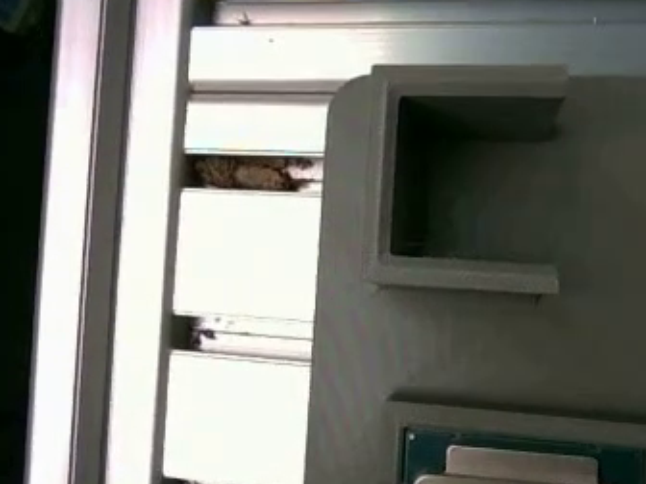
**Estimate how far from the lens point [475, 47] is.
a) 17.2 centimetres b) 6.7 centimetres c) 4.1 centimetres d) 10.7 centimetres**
a

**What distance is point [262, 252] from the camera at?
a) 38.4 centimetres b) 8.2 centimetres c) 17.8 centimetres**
c

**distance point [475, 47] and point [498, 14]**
0.9 centimetres

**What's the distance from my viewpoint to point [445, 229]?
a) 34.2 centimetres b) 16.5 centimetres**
b

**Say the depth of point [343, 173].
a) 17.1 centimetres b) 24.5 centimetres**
a

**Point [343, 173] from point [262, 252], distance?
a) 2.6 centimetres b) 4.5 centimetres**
a

